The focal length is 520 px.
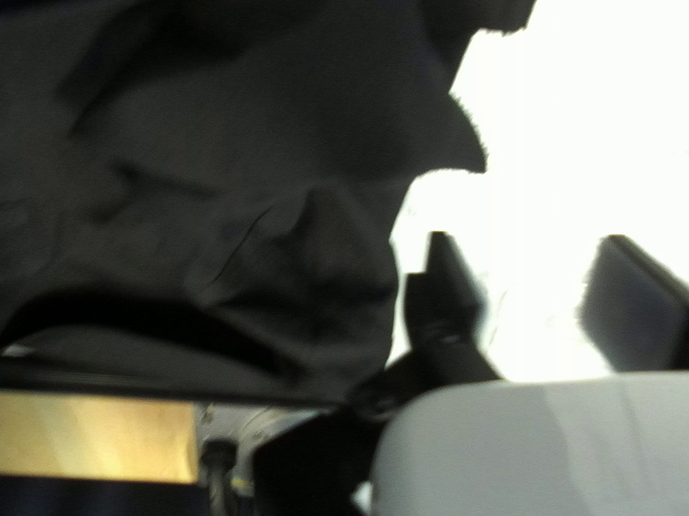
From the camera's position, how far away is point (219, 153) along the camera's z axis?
0.565 feet

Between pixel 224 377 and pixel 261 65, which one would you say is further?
pixel 224 377

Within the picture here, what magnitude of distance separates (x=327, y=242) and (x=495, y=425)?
141mm

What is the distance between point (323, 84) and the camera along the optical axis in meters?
0.17

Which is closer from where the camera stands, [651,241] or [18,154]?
[18,154]

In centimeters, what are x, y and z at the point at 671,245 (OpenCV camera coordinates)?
(15.6, -0.6, 25.9)

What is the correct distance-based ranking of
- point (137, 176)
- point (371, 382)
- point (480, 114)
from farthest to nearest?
point (480, 114), point (137, 176), point (371, 382)

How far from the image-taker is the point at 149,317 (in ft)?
0.82

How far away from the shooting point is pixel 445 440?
2.76 inches

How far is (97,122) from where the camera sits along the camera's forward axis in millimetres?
168

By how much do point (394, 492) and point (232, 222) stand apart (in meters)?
0.14

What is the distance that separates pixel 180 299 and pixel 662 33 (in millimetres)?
223

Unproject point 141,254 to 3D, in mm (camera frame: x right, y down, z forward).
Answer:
(-87, -2, 216)

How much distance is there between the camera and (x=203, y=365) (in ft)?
0.82

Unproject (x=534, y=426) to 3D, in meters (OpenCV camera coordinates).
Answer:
(0.026, 0.023, 0.072)

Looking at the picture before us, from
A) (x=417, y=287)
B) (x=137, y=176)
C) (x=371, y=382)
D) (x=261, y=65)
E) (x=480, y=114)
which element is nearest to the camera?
(x=371, y=382)

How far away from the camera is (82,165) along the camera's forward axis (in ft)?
0.59

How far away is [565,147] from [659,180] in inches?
1.91

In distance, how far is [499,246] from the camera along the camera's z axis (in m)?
0.26

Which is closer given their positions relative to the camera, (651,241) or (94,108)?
(94,108)

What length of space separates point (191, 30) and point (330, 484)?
0.450 feet

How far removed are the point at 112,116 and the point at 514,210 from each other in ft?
0.57

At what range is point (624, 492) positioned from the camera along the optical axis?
63 millimetres
